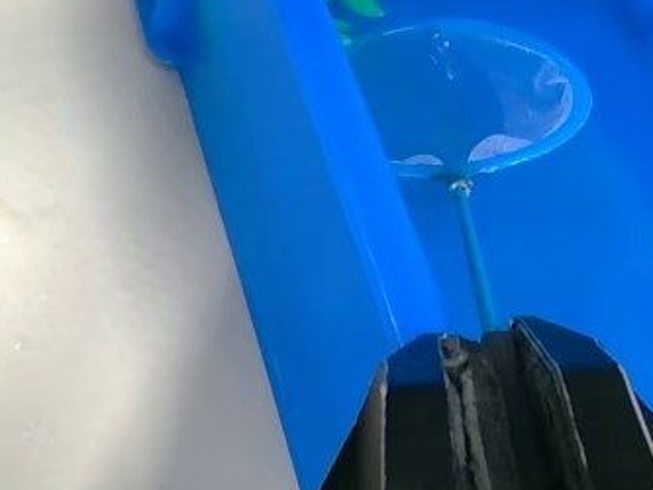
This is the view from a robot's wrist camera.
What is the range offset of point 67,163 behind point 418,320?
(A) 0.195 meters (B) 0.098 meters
(B) 0.098 meters
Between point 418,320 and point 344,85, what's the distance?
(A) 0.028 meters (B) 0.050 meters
(B) 0.050 meters
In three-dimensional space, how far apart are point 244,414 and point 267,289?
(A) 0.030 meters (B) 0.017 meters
(A) 0.030 meters
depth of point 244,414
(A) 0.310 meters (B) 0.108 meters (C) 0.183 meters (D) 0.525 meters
(C) 0.183 meters
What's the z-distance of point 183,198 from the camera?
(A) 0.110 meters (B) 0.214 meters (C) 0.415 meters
(B) 0.214 meters
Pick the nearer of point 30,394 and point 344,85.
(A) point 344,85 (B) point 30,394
(A) point 344,85
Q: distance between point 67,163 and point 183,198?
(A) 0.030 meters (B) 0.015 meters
(A) 0.030 meters
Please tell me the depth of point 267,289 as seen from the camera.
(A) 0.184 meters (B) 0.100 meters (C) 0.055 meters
(A) 0.184 meters
